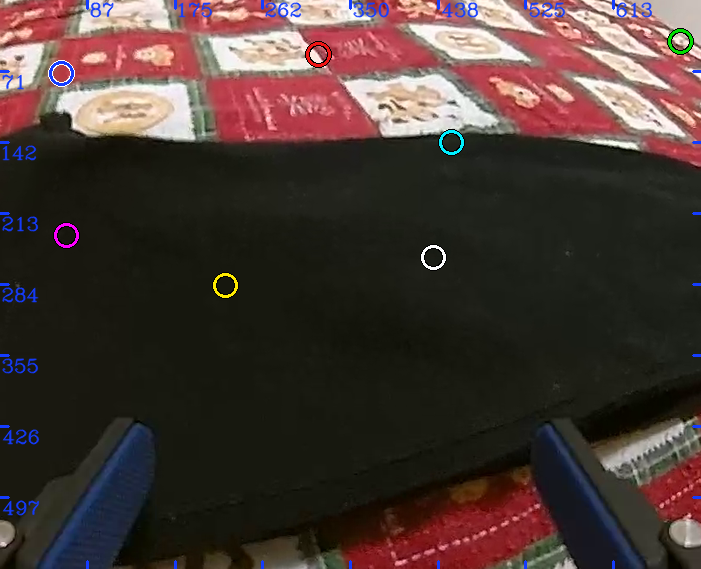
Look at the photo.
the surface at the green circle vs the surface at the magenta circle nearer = surface at the magenta circle
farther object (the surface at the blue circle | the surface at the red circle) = surface at the red circle
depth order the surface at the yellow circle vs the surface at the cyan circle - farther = surface at the cyan circle
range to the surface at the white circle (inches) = 7.4
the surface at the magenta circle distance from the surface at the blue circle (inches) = 6.8
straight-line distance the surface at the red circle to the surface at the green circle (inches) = 24.7
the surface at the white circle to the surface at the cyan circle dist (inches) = 3.4
